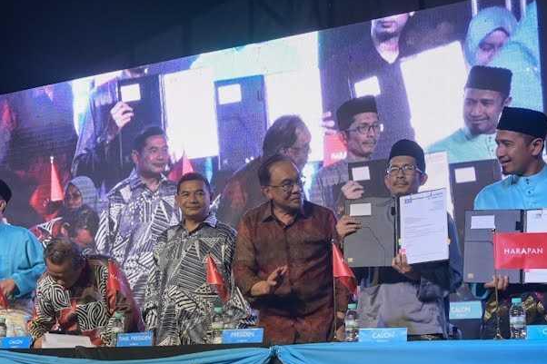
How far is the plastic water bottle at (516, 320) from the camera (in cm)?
315.4
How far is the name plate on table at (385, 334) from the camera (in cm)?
297.5
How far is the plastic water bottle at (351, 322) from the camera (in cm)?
348.0
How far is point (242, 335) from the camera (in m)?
3.195
